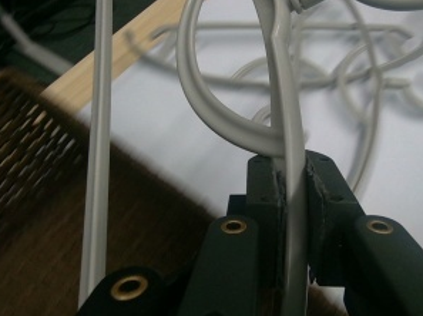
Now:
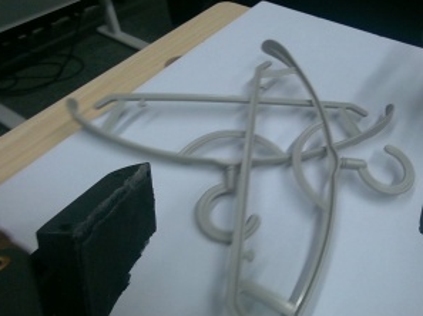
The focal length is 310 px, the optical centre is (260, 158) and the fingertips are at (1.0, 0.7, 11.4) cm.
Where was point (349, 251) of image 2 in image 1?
[390, 161]
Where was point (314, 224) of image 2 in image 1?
[357, 138]
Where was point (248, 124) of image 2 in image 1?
[293, 49]
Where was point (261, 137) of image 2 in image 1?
[306, 61]
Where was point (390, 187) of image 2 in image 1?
out of view
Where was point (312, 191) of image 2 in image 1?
[356, 110]
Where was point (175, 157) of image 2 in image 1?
[228, 81]
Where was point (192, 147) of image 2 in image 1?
[243, 72]
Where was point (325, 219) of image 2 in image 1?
[368, 133]
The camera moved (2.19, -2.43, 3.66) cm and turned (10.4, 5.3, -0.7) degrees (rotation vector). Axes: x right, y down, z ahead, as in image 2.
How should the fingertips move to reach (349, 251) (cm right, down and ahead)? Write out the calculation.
Same point in image 1: (390, 161)
Lens distortion: small
Without the rotation = (390, 161) rotated by (-10.4, -5.3, 0.7) degrees = (359, 218)
Parallax in y = 218 - 251 = -33 px
Pixels from centre = 218 - 158 = 60 px
Depth = (focal length * move down - pixels from centre * move ahead) / parallax = (310 * (-2.43) - 60 * 3.66) / (-33) = (-753.3 - 219.6) / (-33) = -972.9 / (-33) = 29.5 cm
Right of the camera = (x - centre x) * depth / focal length = (349 - 260) * 29.5 / 310 = 8.5 cm
Down from the camera = (y - centre y) * depth / focal length = (251 - 158) * 29.5 / 310 = 8.8 cm
Offset = (right, down, depth) - fingertips = (8.5, 8.8, 29.5) - (1.0, 0.7, 11.4) = (7.5, 8.1, 18.1) cm
Between the fingers? no
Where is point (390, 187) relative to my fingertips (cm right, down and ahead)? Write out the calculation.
Same point in image 1: out of view, so can't triangulate
Depth ≈ 33.0 cm
Right of the camera = (x - centre x) * depth / focal length = (390 - 260) * 33.0 / 310 = 13.8 cm
Down from the camera = (y - centre y) * depth / focal length = (187 - 158) * 33.0 / 310 = 3.1 cm
Offset = (right, down, depth) - fingertips = (13.8, 3.1, 33.0) - (1.0, 0.7, 11.4) = (12.8, 2.4, 21.6) cm
Between the fingers? no
